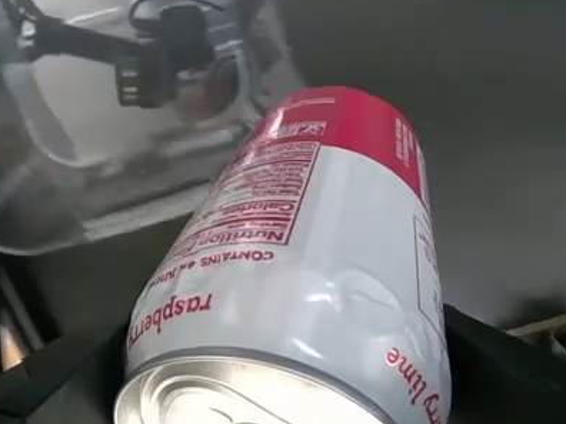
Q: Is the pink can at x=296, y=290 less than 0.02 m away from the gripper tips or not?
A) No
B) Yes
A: A
